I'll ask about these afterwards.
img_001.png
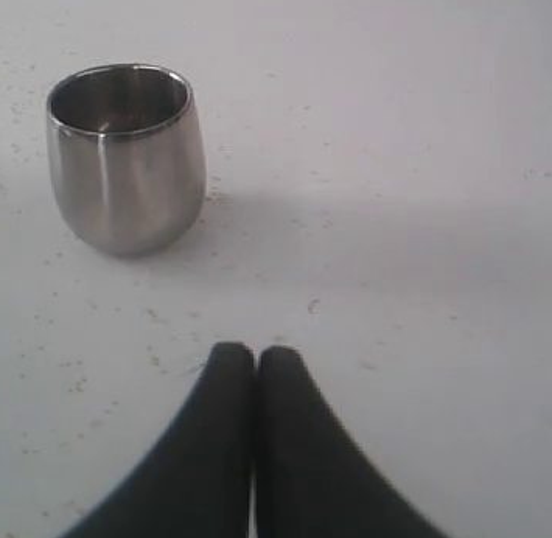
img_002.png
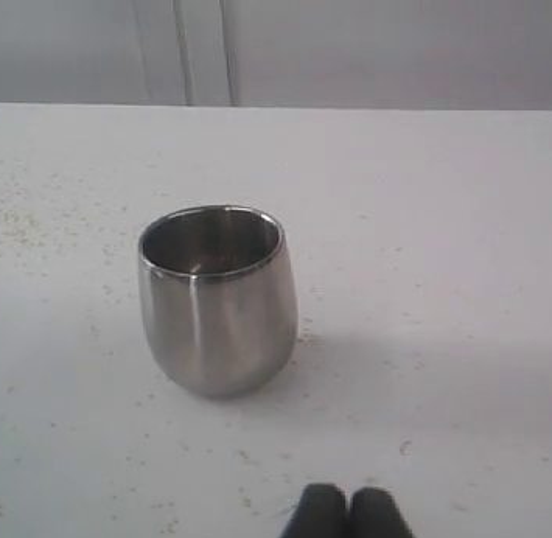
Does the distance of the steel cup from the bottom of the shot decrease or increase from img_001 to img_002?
decrease
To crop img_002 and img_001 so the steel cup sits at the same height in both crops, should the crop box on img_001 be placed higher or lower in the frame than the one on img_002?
higher
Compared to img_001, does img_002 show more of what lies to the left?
yes
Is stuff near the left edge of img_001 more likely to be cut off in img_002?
no
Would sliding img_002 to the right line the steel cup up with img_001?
no
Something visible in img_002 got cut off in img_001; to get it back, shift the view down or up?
up
